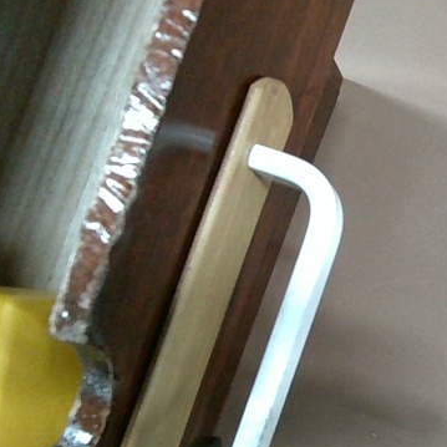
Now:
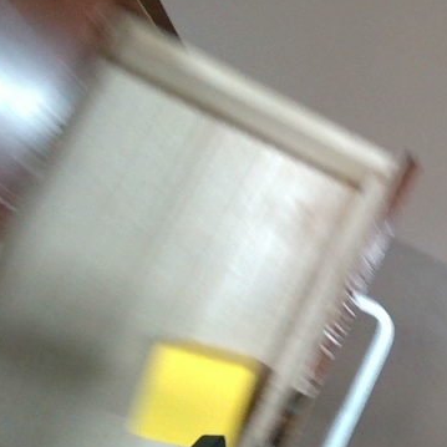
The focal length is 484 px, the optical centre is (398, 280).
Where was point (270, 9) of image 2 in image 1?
out of view
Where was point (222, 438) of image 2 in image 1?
on the gripper
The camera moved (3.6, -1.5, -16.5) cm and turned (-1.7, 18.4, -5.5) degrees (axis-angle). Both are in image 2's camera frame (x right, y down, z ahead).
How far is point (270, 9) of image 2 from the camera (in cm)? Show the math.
In image 1: out of view, so can't triangulate
Depth: about 45.0 cm
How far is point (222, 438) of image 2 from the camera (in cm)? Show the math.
In image 1: it moves with the camera, so can't triangulate
Depth: about 14.7 cm
